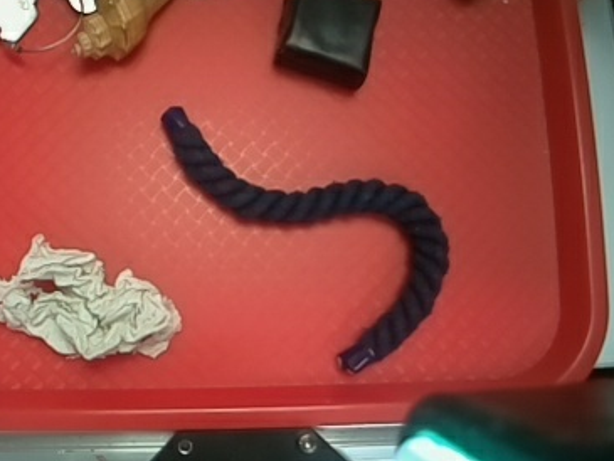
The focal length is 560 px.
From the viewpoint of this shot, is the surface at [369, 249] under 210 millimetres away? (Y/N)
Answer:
N
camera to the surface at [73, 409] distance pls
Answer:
about 253 millimetres
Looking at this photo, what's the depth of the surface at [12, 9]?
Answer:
about 282 millimetres
